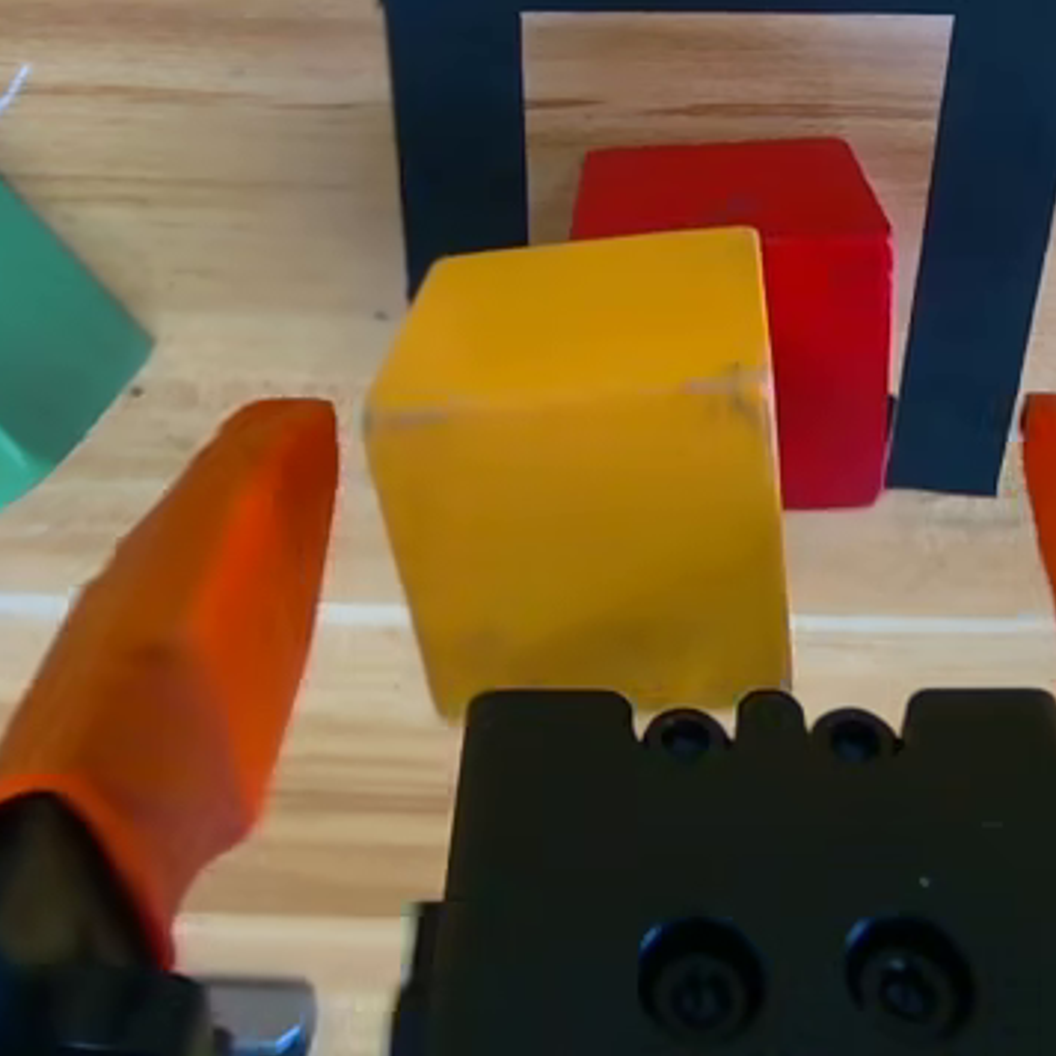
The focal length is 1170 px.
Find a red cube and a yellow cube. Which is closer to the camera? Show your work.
Red cube: pixel (835, 354), depth: about 14.7 cm
Yellow cube: pixel (571, 470), depth: about 10.9 cm
Compare the depths: 10.9 < 14.7
Answer: yellow cube
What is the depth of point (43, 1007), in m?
0.074
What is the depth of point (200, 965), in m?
0.271
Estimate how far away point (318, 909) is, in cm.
26.1
